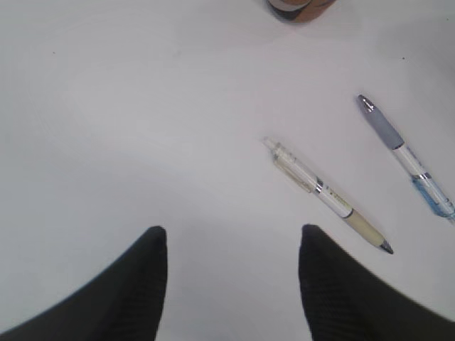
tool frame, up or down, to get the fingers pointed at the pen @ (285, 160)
down

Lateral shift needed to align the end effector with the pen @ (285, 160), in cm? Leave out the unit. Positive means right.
+4.3

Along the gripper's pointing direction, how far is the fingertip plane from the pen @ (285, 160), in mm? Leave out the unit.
161

